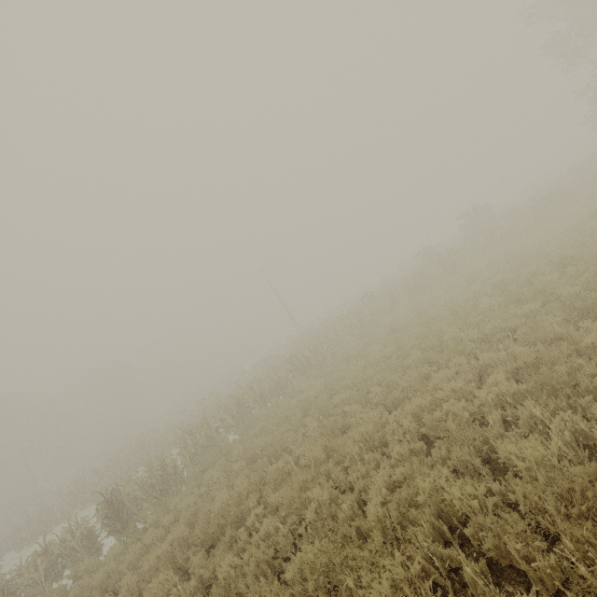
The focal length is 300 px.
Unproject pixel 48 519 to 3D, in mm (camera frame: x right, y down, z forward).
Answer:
(-17045, 15070, 20391)

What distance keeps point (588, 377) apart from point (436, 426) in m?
2.61

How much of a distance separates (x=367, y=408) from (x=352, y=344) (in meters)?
8.02

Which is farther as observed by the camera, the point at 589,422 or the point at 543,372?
the point at 543,372

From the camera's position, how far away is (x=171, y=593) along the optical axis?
6059mm

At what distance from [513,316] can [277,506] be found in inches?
317

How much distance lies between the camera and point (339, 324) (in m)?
22.2

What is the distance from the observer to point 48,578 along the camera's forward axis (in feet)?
34.4

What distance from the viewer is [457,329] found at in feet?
30.9

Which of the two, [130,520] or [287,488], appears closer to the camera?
[287,488]

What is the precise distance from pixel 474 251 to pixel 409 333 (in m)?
12.8

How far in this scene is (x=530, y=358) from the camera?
5.94m

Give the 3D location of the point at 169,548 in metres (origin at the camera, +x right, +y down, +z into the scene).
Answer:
(-3.14, 6.07, 7.27)

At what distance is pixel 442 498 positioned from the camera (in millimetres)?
4258

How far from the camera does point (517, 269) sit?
1198 centimetres

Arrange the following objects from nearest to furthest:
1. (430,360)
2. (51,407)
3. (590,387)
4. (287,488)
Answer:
(590,387) < (287,488) < (430,360) < (51,407)

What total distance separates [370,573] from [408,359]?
7210mm

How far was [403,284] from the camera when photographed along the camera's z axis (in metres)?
20.8

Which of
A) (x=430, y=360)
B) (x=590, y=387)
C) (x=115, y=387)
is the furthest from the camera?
(x=115, y=387)

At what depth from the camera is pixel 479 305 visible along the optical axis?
10.8 metres

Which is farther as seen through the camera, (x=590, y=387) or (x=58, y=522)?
(x=58, y=522)
